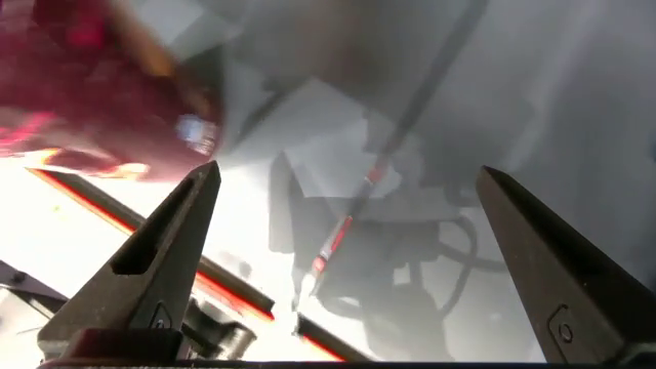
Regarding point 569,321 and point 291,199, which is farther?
point 291,199

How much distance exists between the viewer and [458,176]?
0.670 feet

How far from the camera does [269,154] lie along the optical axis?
202 millimetres

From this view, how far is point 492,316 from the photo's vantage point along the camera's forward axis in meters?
0.19

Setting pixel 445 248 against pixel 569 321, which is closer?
pixel 569 321

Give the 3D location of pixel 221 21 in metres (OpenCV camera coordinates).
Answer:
(-0.067, -0.104, 0.213)

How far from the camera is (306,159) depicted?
20.3cm

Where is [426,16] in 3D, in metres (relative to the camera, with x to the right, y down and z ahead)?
(0.065, -0.109, 0.218)

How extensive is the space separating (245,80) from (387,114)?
0.09 metres

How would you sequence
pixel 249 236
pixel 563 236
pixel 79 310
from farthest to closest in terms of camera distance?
1. pixel 249 236
2. pixel 563 236
3. pixel 79 310

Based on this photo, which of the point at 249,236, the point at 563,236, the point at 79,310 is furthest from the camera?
the point at 249,236

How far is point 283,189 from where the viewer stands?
0.655ft

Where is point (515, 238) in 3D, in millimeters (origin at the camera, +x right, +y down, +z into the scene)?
(56, 16, 99)

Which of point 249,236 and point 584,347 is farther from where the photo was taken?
point 249,236

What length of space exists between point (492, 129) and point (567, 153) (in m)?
0.05

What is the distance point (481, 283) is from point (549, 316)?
0.12 metres

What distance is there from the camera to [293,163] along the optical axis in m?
0.20

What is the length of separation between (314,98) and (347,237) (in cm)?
8.7

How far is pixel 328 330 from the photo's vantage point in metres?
0.19

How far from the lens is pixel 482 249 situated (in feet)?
0.65

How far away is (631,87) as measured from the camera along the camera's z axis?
0.21 m

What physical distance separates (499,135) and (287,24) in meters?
0.15

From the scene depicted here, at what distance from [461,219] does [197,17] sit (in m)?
0.21
